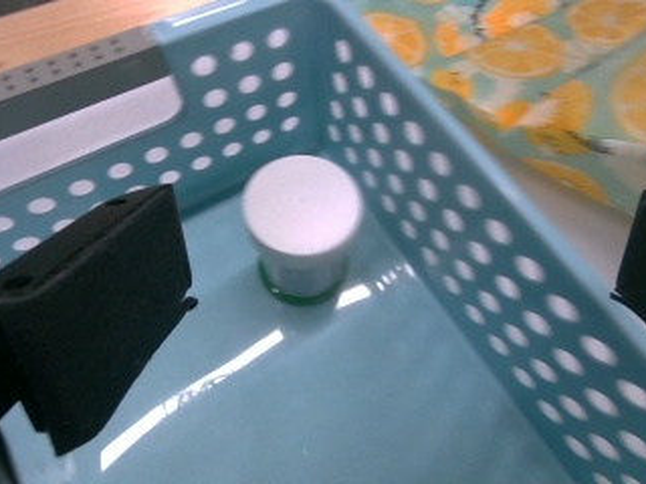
**Question:** Let's figure out how wide the jar at (303,222) is.
**Answer:** 3.7 cm

**Question:** Please tell me the depth of the basket at (471,273) as seen from the camera.
**Answer:** 16.4 cm

